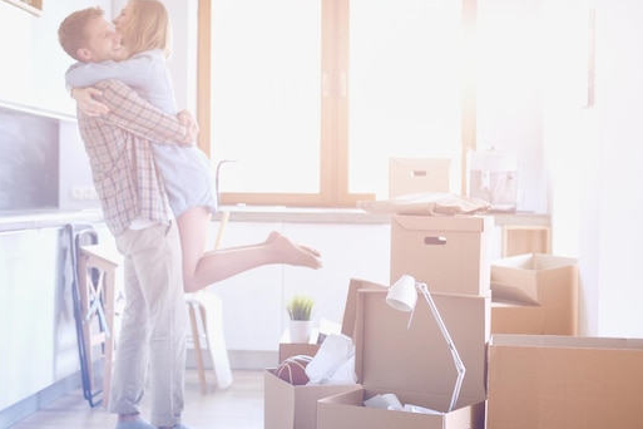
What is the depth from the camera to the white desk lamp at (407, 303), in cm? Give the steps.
Opposite edges: (394, 282), (459, 396)
Actual size parallel to the image plane ≈ 26.8 cm
Size in pixels = sqrt((459 - 394)^2 + (396 - 282)^2) = 131 px
Focal length ≈ 940 px
Depth = focal length * actual size / size in pixels = 940 * 26.8 / 131 = 192.3 cm
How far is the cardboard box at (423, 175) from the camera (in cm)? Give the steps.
Opposite edges: (388, 177), (450, 177)
Actual size parallel to the image plane ≈ 28.1 cm
Size in pixels = 450 - 388 = 62 px
Depth = focal length * actual size / size in pixels = 940 * 28.1 / 62 = 426.0 cm
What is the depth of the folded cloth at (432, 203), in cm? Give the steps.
Opposite edges: (357, 203), (490, 204)
Actual size parallel to the image plane ≈ 38.6 cm
Size in pixels = sqrt((490 - 357)^2 + (204 - 203)^2) = 133 px
Depth = focal length * actual size / size in pixels = 940 * 38.6 / 133 = 272.8 cm
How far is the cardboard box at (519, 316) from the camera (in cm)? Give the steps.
Opposite edges: (490, 318), (542, 318)
Actual size parallel to the image plane ≈ 17.1 cm
Size in pixels = 542 - 490 = 52 px
Depth = focal length * actual size / size in pixels = 940 * 17.1 / 52 = 309.1 cm
